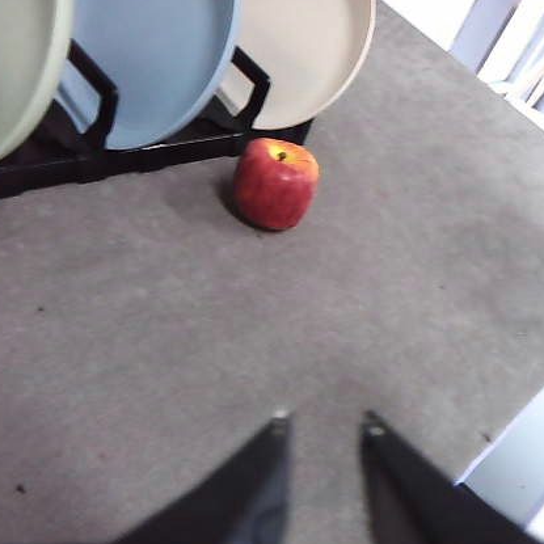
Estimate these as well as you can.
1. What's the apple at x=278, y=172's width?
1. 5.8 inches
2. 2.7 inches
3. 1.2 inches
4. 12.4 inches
2.
